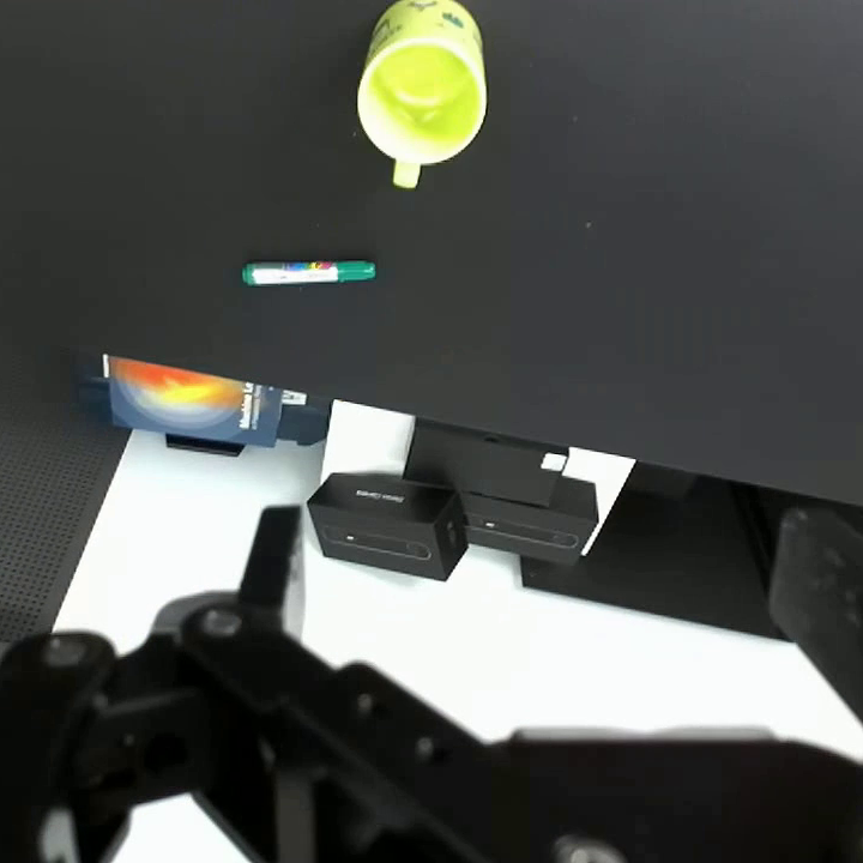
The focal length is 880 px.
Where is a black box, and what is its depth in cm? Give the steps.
Location: (390, 525)
Endpoints: (308, 506), (466, 538)
Size in pixels = √((466 − 308)² + (538 − 506)²) = 161 px
Actual size ≈ 22.1 cm
Depth = focal length × actual size / size in pixels = 880 × 22.1 / 161 = 120.8 cm
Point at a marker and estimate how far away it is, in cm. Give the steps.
Location: (305, 271)
Endpoints: (242, 274), (374, 271)
Size in pixels = √((374 − 242)² + (274 − 271)²) = 132 px
Actual size ≈ 11.8 cm
Depth = focal length × actual size / size in pixels = 880 × 11.8 / 132 = 78.7 cm
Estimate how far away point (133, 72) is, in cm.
68.8
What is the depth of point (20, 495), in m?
1.22
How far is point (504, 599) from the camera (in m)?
1.30
